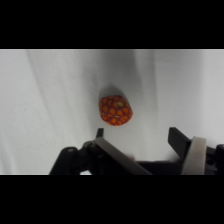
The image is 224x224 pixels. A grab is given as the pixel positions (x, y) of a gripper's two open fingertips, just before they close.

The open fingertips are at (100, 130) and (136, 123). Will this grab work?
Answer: No

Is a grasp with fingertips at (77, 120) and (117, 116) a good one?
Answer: No

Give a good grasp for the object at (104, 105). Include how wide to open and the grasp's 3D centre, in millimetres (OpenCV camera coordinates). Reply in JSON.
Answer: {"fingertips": [[95, 112], [136, 108]], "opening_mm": 85, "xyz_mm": [7, -6, 247]}

